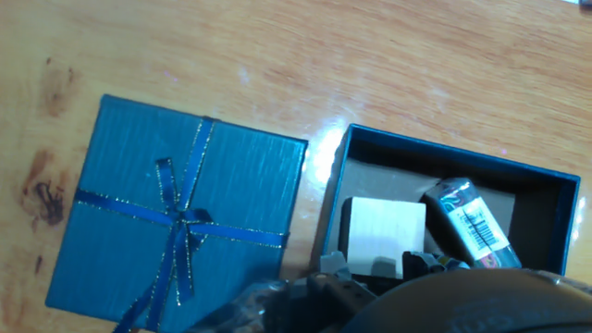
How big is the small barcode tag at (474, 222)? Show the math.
Actual size ≈ 3.3 cm
Opposite edges: (464, 205), (491, 251)
Size in the image = √((491 − 464)² + (251 − 205)²) = 53 px
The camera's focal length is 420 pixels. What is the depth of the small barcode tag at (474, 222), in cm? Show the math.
Distance from the camera = focal length × actual size / size in the image = 420 × 3.3 / 53 = 26.2 cm
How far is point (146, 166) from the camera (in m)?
0.293
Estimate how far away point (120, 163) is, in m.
0.293
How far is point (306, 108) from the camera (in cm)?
33.3
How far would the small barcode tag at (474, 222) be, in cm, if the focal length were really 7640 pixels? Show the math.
Distance from the camera = focal length × actual size / size in the image = 7640 × 3.3 / 53 = 475.7 cm
